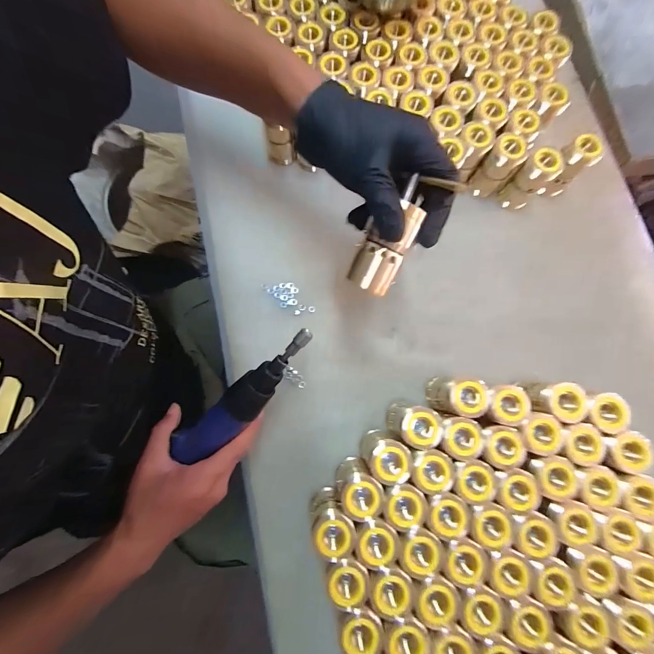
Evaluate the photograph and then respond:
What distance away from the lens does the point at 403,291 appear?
38.3 cm

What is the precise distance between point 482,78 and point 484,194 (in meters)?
0.139

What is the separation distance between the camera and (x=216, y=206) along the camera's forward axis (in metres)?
0.394

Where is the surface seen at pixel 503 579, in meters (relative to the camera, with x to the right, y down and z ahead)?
(0.166, 0.238, 0.280)

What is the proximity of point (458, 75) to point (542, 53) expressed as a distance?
0.393 ft

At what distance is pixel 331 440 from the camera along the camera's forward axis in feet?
1.183

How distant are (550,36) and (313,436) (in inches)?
24.21

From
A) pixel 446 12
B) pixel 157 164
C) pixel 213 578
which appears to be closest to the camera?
pixel 446 12

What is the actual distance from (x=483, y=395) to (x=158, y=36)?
44.6cm

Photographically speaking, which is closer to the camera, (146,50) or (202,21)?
(202,21)

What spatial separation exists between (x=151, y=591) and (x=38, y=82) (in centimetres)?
200.4

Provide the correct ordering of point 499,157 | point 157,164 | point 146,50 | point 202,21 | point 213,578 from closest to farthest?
point 202,21
point 146,50
point 499,157
point 157,164
point 213,578

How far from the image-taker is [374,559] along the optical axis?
27.3 cm

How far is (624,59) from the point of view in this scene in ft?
1.679

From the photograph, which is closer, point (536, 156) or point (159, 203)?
point (536, 156)

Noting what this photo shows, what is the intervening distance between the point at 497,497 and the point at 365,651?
181 mm

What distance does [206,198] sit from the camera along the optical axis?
395 mm

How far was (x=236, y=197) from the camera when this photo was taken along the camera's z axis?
39.8 centimetres

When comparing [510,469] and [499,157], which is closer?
[510,469]

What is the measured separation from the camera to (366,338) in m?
0.376

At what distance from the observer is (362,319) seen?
0.380 metres

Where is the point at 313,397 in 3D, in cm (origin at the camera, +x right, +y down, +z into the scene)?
(-1.6, 8.7, 36.3)

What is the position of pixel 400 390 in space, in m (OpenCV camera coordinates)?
(0.091, 0.079, 0.370)
